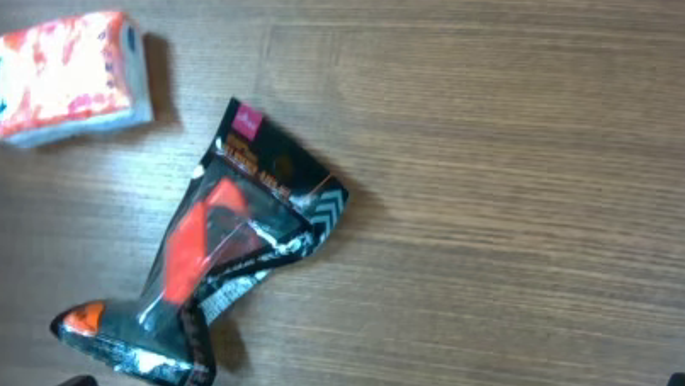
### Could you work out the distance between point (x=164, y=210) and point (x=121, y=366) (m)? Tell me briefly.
Approximately 0.08 m.

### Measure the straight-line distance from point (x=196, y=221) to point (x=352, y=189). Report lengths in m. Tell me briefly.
Somewhere around 0.07 m.

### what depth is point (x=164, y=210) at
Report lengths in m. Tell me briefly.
Around 0.28 m.

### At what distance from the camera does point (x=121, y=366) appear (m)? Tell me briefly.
About 0.24 m from the camera.

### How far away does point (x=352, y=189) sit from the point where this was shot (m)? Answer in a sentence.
I'd say 0.27 m.

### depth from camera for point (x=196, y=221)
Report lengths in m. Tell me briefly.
Around 0.25 m.

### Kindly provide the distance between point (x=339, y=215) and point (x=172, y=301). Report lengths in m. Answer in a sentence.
I'd say 0.08 m.

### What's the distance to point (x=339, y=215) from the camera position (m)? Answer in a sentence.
It's about 0.25 m away.

